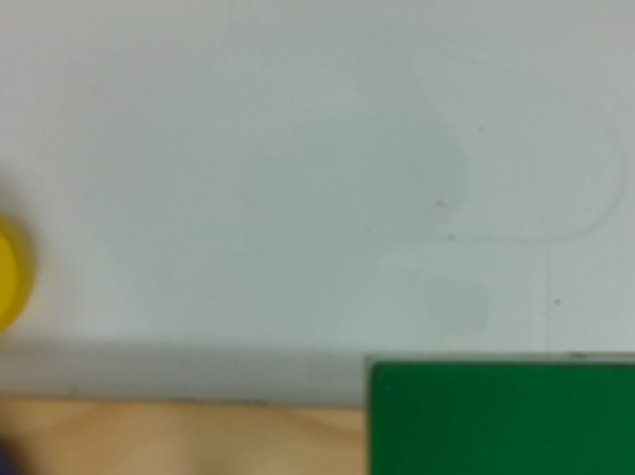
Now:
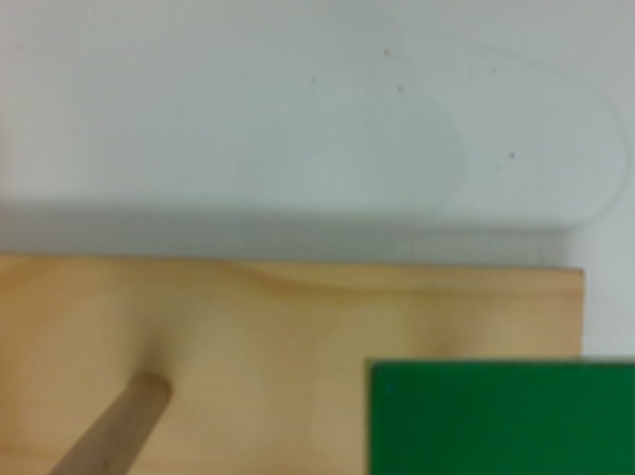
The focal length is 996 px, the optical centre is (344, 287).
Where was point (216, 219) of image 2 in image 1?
[272, 360]
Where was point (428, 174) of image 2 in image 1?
[476, 318]
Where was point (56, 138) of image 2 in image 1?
[121, 282]
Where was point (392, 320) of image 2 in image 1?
hidden
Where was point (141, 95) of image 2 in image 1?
[203, 242]
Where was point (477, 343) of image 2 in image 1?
out of view
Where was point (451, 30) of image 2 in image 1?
[500, 182]
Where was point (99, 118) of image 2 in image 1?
[162, 263]
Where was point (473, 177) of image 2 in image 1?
[520, 322]
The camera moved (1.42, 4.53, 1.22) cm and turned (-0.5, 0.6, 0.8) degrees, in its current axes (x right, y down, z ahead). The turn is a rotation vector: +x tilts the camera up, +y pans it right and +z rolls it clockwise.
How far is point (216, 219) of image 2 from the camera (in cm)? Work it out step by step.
In image 1: (272, 360)
Lens distortion: small
Corrected for the turn = (272, 360) rotated by (0.5, -0.6, -0.8) degrees = (263, 352)
Disparity in y = 352 − 219 = 133 px
Pixels from centre = 352 − 287 = 65 px
Depth = (focal length × move down − pixels from centre × move ahead) ÷ disparity = (996 × 4.53 − 65 × 1.22) ÷ 133 = (4511.88 − 79.3) ÷ 133 = 4432.58 ÷ 133 = 33.3 cm
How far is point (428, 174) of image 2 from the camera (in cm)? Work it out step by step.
In image 1: (476, 318)
Lens distortion: small
Corrected for the turn = (476, 318) rotated by (0.5, -0.6, -0.8) degrees = (466, 307)
Disparity in y = 307 − 174 = 133 px
Pixels from centre = 307 − 287 = 20 px
Depth = (focal length × move down − pixels from centre × move ahead) ÷ disparity = (996 × 4.53 − 20 × 1.22) ÷ 133 = (4511.88 − 24.4) ÷ 133 = 4487.48 ÷ 133 = 33.7 cm
